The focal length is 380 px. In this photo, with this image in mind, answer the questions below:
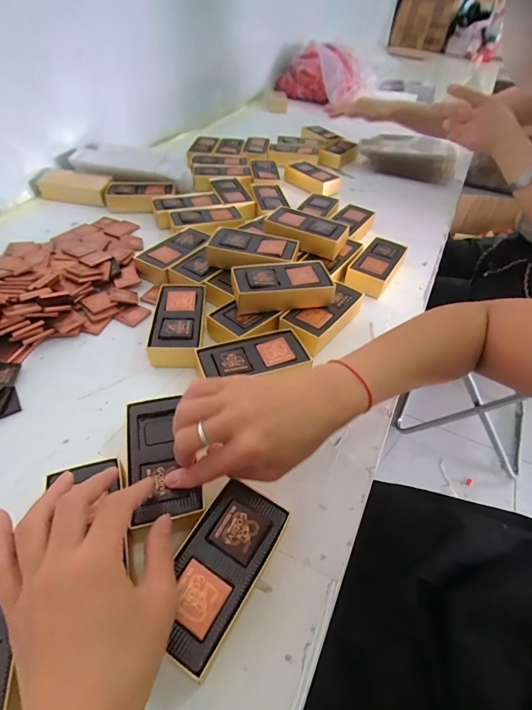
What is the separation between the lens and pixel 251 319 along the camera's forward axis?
437 mm

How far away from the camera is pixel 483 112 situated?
0.681 metres

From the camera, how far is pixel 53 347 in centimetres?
42.9

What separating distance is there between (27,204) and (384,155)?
75.1 centimetres

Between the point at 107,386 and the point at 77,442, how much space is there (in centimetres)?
7.0

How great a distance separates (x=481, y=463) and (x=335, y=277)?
1.030m

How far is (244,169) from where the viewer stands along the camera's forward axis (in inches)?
30.34

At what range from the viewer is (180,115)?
1028 mm

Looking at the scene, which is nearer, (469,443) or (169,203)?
(169,203)

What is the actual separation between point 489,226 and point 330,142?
110.1 centimetres

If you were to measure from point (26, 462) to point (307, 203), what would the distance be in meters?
0.574

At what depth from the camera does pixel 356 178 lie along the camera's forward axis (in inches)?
33.60

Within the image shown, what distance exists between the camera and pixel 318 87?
1.280 metres

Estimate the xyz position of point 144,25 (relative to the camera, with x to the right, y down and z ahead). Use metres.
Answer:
(-0.278, -0.754, 0.860)

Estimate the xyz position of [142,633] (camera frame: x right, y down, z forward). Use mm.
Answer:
(-64, 144, 194)

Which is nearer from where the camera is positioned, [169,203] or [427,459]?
[169,203]

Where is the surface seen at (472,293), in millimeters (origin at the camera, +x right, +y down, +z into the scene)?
(509, -151, 927)

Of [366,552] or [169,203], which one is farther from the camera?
[169,203]

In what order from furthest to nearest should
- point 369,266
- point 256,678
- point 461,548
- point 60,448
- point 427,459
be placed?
1. point 427,459
2. point 369,266
3. point 461,548
4. point 60,448
5. point 256,678

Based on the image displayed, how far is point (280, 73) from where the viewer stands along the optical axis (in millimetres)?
1402

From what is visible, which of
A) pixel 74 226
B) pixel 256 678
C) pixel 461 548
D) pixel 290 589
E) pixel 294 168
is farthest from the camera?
pixel 294 168

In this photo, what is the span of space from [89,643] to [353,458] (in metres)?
0.244

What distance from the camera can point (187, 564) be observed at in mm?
253
